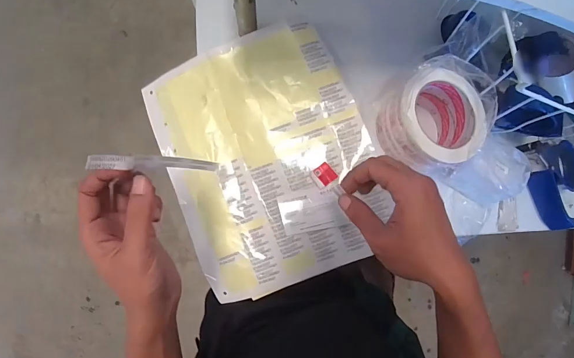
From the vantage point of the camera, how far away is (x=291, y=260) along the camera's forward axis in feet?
1.444

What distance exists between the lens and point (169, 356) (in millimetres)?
293

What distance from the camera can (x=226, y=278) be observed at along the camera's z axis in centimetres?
44.2

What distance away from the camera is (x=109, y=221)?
257 mm

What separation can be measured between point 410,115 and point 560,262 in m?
1.618

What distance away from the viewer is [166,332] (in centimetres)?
28.1

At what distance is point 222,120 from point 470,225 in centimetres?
36.2

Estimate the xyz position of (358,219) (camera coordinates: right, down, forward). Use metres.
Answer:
(0.062, 0.034, 0.305)

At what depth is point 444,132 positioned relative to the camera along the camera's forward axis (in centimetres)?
45.2

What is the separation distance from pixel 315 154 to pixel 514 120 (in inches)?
11.16

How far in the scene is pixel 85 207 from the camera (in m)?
0.244

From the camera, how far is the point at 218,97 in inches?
17.67

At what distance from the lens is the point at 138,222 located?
0.772 ft

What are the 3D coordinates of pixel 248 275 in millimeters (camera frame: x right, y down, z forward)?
(-48, 122, 440)

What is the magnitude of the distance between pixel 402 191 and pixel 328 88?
0.213 metres

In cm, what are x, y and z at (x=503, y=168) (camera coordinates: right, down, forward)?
(29.7, -2.8, 43.0)

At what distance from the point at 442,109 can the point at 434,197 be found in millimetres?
206
